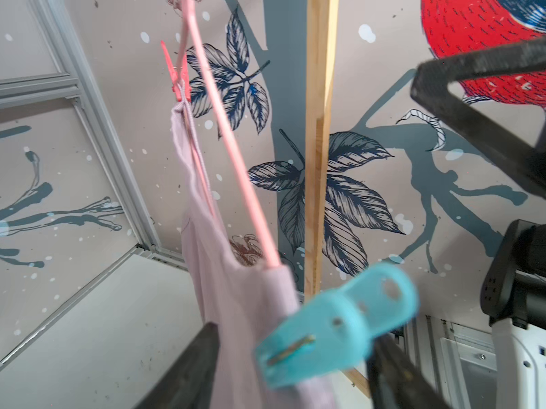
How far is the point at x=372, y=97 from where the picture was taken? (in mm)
Approximately 316 mm

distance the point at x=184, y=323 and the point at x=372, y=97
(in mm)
Approximately 540 mm

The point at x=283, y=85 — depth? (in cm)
Approximately 35.2 cm

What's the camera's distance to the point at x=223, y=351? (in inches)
Approximately 6.3 in

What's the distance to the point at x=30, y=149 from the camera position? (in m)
Approximately 0.484 m

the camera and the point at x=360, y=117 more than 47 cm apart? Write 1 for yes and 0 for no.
0

